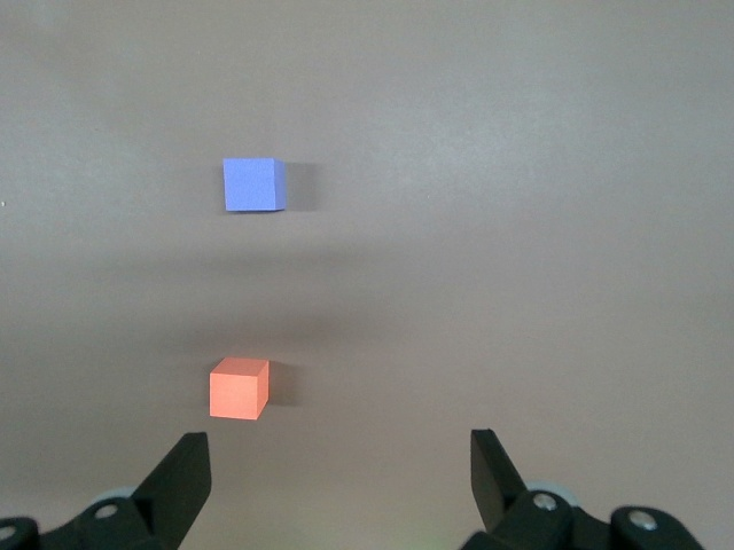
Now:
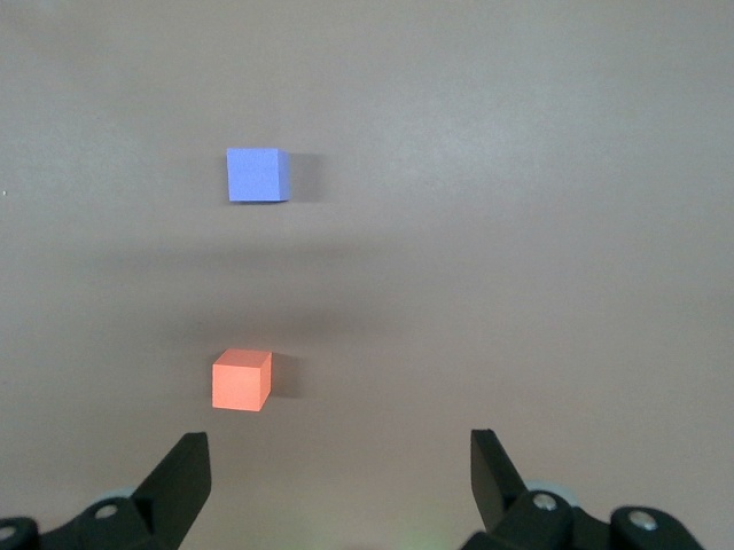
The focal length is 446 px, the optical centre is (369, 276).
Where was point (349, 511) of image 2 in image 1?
[347, 519]
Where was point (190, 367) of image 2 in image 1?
[188, 375]
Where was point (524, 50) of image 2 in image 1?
[517, 60]
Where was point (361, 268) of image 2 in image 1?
[358, 276]
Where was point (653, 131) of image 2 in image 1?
[645, 138]
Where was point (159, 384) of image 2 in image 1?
[157, 393]
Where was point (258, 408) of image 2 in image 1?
[255, 416]
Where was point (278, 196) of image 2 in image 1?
[274, 205]
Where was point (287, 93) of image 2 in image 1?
[282, 103]
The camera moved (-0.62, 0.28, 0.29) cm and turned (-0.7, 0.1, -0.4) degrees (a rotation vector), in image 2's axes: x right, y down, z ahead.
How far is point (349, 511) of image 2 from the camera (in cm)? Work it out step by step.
Same point in image 1: (347, 519)
Lens distortion: small
Corrected for the turn = (347, 519) rotated by (0.7, -0.1, 0.4) degrees = (345, 512)
Shift in x = 345 − 349 = -4 px, too small to triangulate
Depth by eye ≈ 66.9 cm
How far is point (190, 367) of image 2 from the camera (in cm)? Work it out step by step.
Same point in image 1: (188, 375)
Lens distortion: small
Corrected for the turn = (188, 375) rotated by (0.7, -0.1, 0.4) degrees = (187, 368)
Shift in x = 187 − 190 = -3 px, too small to triangulate
Depth by eye ≈ 62.8 cm
